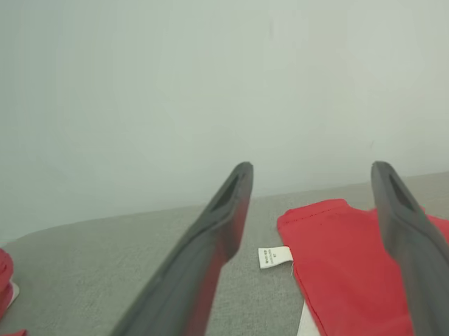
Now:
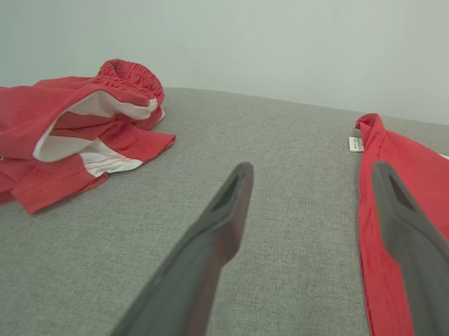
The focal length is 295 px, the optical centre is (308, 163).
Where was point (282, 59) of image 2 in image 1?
[175, 157]
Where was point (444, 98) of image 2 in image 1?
[354, 152]
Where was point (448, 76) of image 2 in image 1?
[350, 131]
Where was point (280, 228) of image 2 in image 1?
out of view
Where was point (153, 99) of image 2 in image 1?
out of view
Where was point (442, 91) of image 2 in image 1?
[350, 146]
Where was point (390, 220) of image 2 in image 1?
on the gripper
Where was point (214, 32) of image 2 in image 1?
[87, 147]
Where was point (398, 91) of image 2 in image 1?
[308, 157]
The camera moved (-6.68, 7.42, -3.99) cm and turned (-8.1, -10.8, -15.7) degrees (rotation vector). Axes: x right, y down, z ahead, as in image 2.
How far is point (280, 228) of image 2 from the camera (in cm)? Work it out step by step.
In image 1: out of view, so can't triangulate
Estimated depth ≈ 24.0 cm
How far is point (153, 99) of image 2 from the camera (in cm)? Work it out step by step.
In image 1: out of view, so can't triangulate
Estimated depth ≈ 33.0 cm
